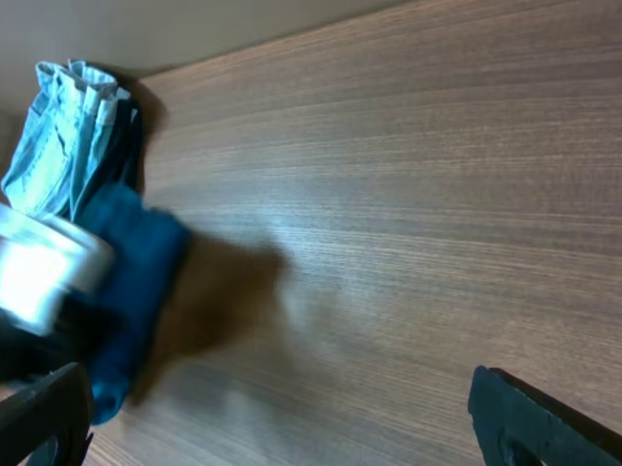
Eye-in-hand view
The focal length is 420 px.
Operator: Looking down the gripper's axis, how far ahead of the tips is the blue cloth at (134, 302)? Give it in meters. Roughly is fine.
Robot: 0.27 meters
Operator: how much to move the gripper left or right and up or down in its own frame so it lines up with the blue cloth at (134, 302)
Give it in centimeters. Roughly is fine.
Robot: Left by 15 centimeters; down by 16 centimeters
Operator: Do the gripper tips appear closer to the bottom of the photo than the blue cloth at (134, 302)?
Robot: Yes
